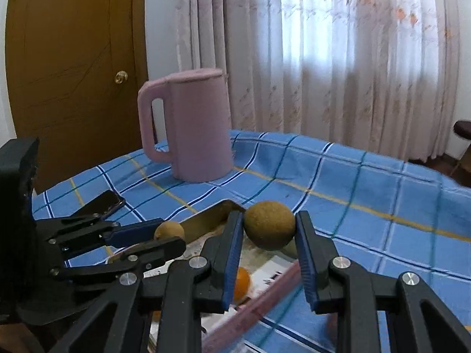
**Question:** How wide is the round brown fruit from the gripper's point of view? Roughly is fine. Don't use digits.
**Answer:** twenty-five millimetres

